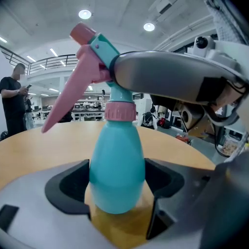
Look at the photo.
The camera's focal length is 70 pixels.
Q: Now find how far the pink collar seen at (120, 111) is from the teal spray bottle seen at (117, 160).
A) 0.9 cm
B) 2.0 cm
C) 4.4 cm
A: C)
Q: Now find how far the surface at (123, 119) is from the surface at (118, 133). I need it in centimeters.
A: 1.3 cm
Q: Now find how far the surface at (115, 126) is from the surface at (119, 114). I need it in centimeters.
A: 1.2 cm
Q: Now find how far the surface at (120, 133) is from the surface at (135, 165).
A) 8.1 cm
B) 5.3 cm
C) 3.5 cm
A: C)
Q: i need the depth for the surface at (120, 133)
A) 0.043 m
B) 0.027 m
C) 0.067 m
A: C)
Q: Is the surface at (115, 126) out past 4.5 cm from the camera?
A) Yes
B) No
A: A)
